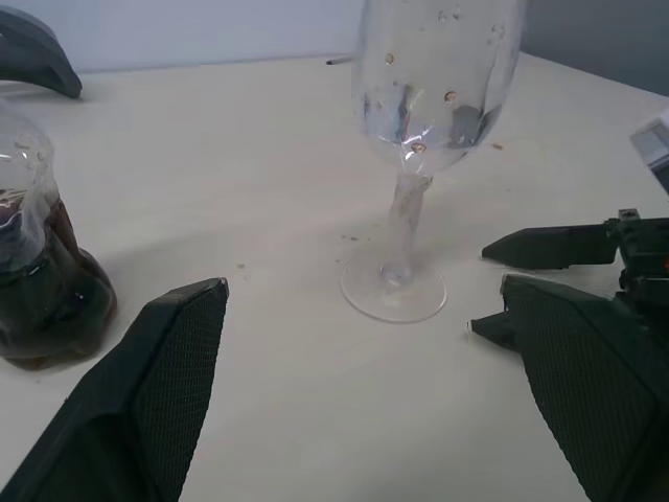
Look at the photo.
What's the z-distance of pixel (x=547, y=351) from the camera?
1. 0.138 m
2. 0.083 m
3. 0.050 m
2
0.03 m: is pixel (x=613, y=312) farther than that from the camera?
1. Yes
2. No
1
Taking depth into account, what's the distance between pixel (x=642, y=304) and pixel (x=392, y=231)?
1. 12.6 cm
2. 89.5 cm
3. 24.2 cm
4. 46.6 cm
1
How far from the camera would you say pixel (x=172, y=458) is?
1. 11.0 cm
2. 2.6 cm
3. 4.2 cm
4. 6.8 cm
4
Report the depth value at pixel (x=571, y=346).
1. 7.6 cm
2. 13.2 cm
1
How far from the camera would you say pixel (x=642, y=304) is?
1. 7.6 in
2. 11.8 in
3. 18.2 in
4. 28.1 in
1
